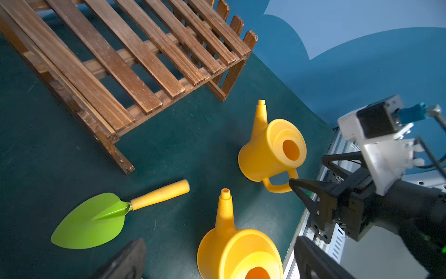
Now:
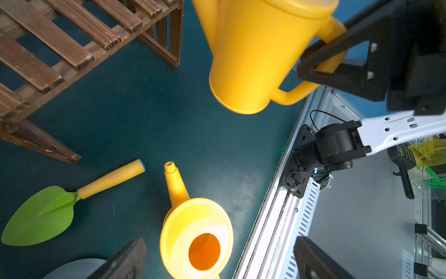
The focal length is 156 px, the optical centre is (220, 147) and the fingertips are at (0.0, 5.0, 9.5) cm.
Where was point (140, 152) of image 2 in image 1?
[184, 172]
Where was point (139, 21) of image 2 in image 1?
[220, 67]
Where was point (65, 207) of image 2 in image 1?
[117, 216]
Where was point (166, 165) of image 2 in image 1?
[223, 191]
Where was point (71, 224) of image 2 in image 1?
[119, 234]
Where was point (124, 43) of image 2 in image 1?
[205, 82]
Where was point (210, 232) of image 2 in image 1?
[262, 266]
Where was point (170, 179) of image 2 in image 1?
[223, 206]
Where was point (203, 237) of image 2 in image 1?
[256, 270]
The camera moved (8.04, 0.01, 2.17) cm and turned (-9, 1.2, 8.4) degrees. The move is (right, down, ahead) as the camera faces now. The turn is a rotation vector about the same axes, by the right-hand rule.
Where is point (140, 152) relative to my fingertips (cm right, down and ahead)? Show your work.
Same point in image 1: (184, 172)
Lens distortion: small
With the camera's turn undone = (184, 172) rotated by (9, -1.2, -8.4) degrees = (183, 153)
Parallax in x = 183 - 140 = 43 px
Pixels from centre = 183 - 220 = -37 px
Depth = (focal length · move right - pixels from centre · move ahead) / parallax = (156 · 8.04 - (-37) · 2.17) / 43 = (1254.24 - (-80.29)) / 43 = 1334.53 / 43 = 31.0 cm
Right of the camera = (x - centre x) · depth / focal length = (140 - 220) · 31.0 / 156 = -15.9 cm
Down from the camera = (y - centre y) · depth / focal length = (152 - 147) · 31.0 / 156 = 1.0 cm
From the fingertips = (right, down, depth) - fingertips = (-15.9, 1.0, 31.0) - (0.0, 5.0, 9.5) = (-15.9, -4.0, 21.5) cm
Would the fingertips close on that exact spot? no
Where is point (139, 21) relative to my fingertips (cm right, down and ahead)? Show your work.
Same point in image 1: (220, 67)
Lens distortion: small
With the camera's turn undone = (220, 67) rotated by (9, -1.2, -8.4) degrees = (202, 34)
Parallax in x = 202 - 139 = 63 px
Pixels from centre = 202 - 220 = -18 px
Depth = (focal length · move right - pixels from centre · move ahead) / parallax = (156 · 8.04 - (-18) · 2.17) / 63 = (1254.24 - (-39.06)) / 63 = 1293.3 / 63 = 20.5 cm
Right of the camera ≈ -10.6 cm
Down from the camera ≈ -15.4 cm
From the fingertips = (right, down, depth) - fingertips = (-10.6, -15.4, 20.5) - (0.0, 5.0, 9.5) = (-10.6, -20.4, 11.0) cm
Would the fingertips close on that exact spot? no
